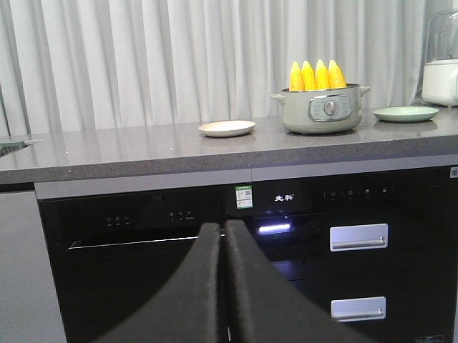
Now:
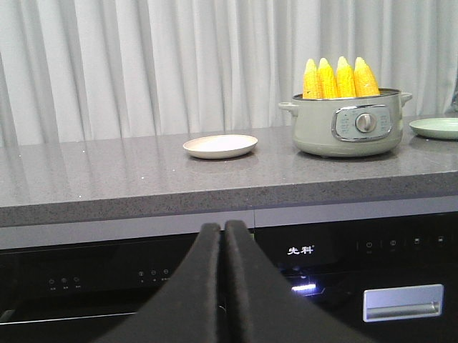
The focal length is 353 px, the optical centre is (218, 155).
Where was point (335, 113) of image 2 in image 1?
[310, 101]
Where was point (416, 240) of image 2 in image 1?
[367, 190]
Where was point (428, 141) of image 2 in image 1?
[384, 123]
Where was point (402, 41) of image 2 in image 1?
[374, 46]
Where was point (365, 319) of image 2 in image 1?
[331, 249]
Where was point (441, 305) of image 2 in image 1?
[387, 239]
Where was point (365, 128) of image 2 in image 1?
[331, 112]
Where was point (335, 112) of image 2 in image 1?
[310, 100]
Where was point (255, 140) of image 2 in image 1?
[253, 123]
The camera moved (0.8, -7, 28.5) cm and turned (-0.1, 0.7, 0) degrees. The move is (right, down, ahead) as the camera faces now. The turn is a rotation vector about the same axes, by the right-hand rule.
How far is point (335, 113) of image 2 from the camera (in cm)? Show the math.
Same point in image 1: (310, 101)
Lens distortion: small
Without the rotation = (310, 101) rotated by (0.1, -0.7, 0) degrees = (305, 101)
Parallax in x = 305 − 335 = -30 px
Pixels from centre = 305 − 218 = 87 px
Depth = (focal length × move right − pixels from centre × move ahead) / parallax = (353 × 0.8 − 87 × 28.5) / (-30) = (282.4 − 2479.5) / (-30) = -2197.1 / (-30) = 73.2 cm
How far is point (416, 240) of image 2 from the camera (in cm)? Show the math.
Same point in image 1: (367, 190)
Lens distortion: small
Without the rotation = (367, 190) rotated by (0.1, -0.7, 0) degrees = (362, 189)
Parallax in x = 362 − 416 = -54 px
Pixels from centre = 362 − 218 = 144 px
Depth = (focal length × move right − pixels from centre × move ahead) / parallax = (353 × 0.8 − 144 × 28.5) / (-54) = (282.4 − 4104) / (-54) = -3821.6 / (-54) = 70.8 cm
